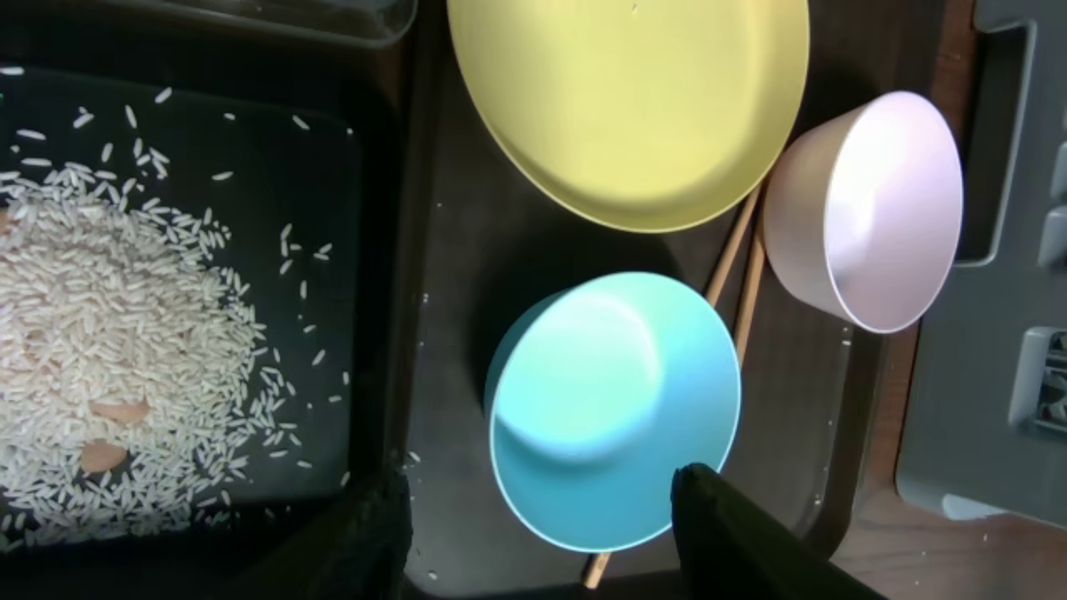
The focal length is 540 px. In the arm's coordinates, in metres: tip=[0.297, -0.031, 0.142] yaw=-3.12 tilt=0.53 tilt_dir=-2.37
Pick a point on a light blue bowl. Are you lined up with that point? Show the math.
Light blue bowl: at (612, 390)
Going straight down, the gripper lands at: (398, 347)
Offset right in the picture ~ 0.102 m
Offset up in the picture ~ -0.027 m
Picture right, in the arm's axes = (cos(yaw), sin(yaw)) = (cos(-3.12), sin(-3.12)) = (-1.000, -0.022)
Picture up, in the arm's axes = (-sin(yaw), cos(yaw)) = (0.022, -1.000)
Move = offset right * picture right + offset up * picture up = 0.102 * (-1.000, -0.022) + (-0.027) * (0.022, -1.000) = (-0.103, 0.025) m
Target = tip + move = (0.297, -0.031) + (-0.103, 0.025) = (0.194, -0.006) m
Length of the move = sqrt((-0.103)**2 + 0.025**2) = 0.106 m
Lined up (within 0.02 m)? 0.106 >= 0.02, so no
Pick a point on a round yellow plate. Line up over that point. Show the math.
Round yellow plate: at (636, 92)
Going straight down, the gripper lands at: (398, 347)
Offset right in the picture ~ 0.113 m
Offset up in the picture ~ 0.117 m
Picture right, in the arm's axes = (cos(yaw), sin(yaw)) = (cos(-3.12), sin(-3.12)) = (-1.000, -0.022)
Picture up, in the arm's axes = (-sin(yaw), cos(yaw)) = (0.022, -1.000)
Move = offset right * picture right + offset up * picture up = 0.113 * (-1.000, -0.022) + 0.117 * (0.022, -1.000) = (-0.110, -0.119) m
Target = tip + move = (0.297, -0.031) + (-0.110, -0.119) = (0.187, -0.150) m
Length of the move = sqrt((-0.110)**2 + (-0.119)**2) = 0.162 m
Lined up before moving (within 0.02 m)? 0.162 >= 0.02, so no
